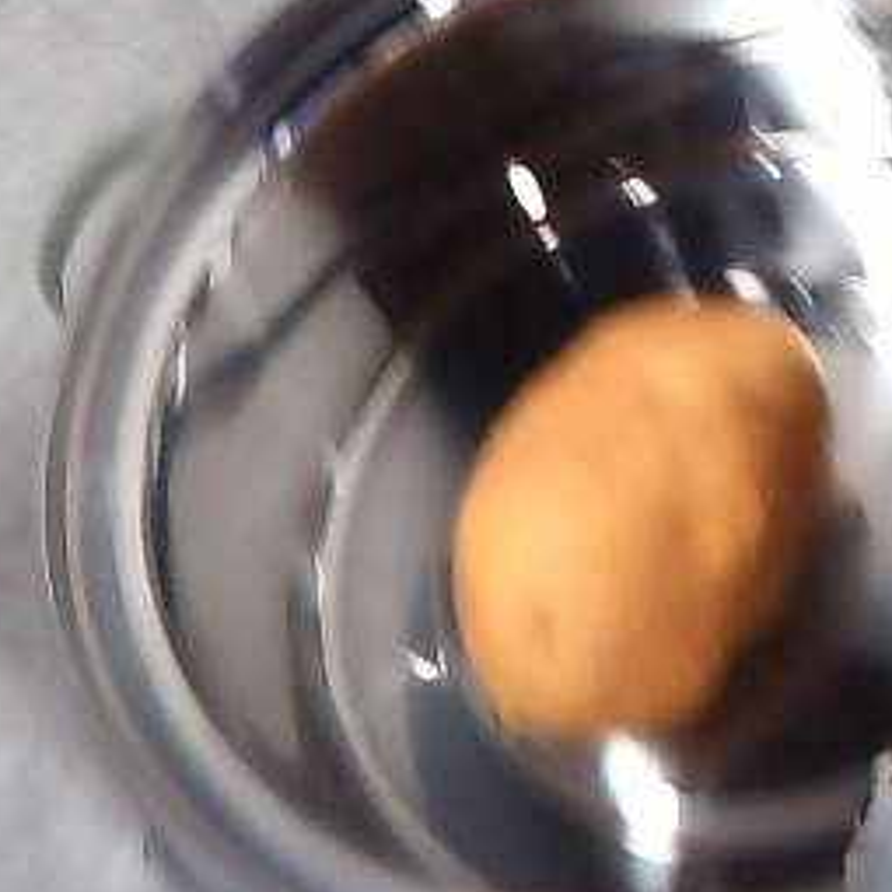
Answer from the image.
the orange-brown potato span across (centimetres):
7.1
